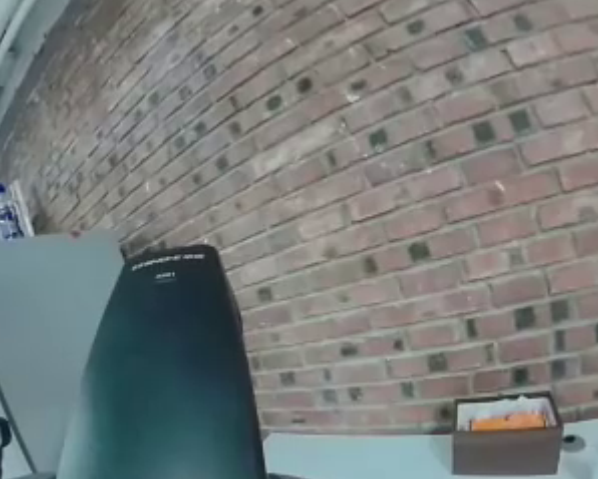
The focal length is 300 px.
what is distance between the spot at (145, 333) and the spot at (121, 145)
A. 105 cm B. 172 cm

A

what is distance between the spot at (358, 453) and the spot at (416, 303)
A. 37 cm B. 25 cm

A

what is distance between the spot at (203, 65) and the spot at (241, 311)
A. 69 cm B. 49 cm

A

